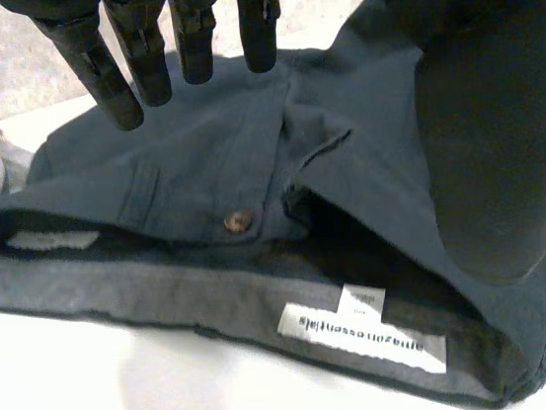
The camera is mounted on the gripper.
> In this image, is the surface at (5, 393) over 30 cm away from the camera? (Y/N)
N
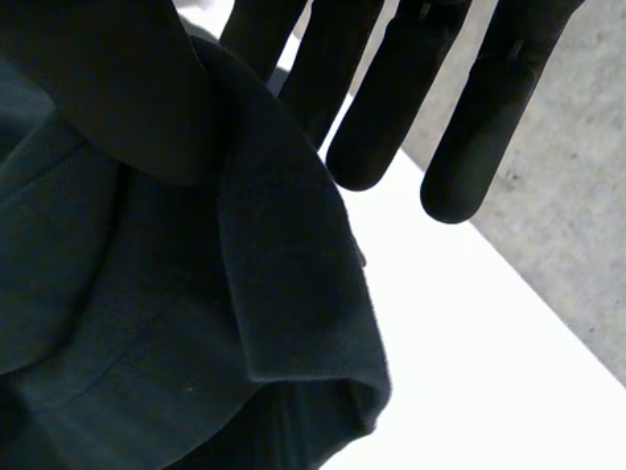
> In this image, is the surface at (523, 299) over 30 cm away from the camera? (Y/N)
Y
